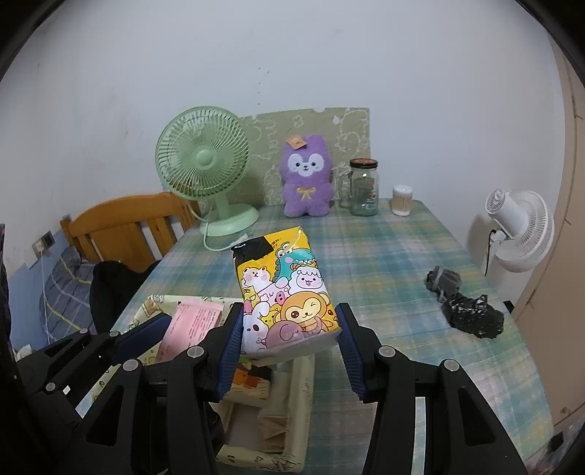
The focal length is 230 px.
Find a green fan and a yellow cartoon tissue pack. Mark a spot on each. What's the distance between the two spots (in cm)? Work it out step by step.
Green fan: pixel (202, 151), depth ≈ 40.3 cm
Yellow cartoon tissue pack: pixel (289, 312), depth ≈ 10.6 cm
Offset in the image plane ≈ 29.7 cm
Depth offset = 40.3 − 10.6 = 29.7 cm
Straight-line distance = √(offset in the image plane² + depth offset²) = √(29.7² + 29.7²) = 42.0 cm
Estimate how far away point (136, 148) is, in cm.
58.9
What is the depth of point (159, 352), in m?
0.124
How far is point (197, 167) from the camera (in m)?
0.419
